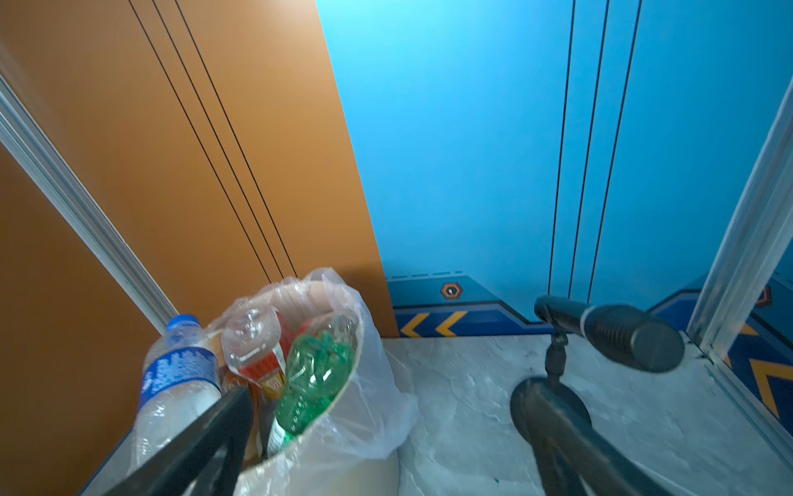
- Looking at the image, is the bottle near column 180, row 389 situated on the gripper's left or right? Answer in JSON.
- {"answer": "left"}
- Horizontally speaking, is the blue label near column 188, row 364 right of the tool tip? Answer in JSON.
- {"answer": false}
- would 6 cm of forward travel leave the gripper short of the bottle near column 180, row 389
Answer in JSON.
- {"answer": true}
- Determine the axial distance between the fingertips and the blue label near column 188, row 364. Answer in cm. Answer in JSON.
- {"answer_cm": 10.3}
